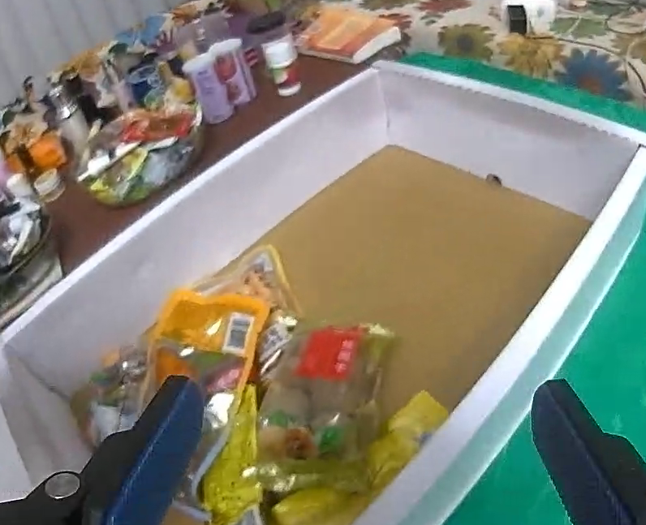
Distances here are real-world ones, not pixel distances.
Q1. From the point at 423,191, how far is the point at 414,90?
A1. 109 mm

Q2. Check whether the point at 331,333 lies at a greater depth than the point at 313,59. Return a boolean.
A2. false

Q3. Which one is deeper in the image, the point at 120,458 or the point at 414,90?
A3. the point at 414,90

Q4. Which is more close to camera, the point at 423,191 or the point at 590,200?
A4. the point at 590,200

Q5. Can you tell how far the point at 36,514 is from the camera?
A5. 73 mm

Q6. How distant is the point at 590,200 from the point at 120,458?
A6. 442 mm

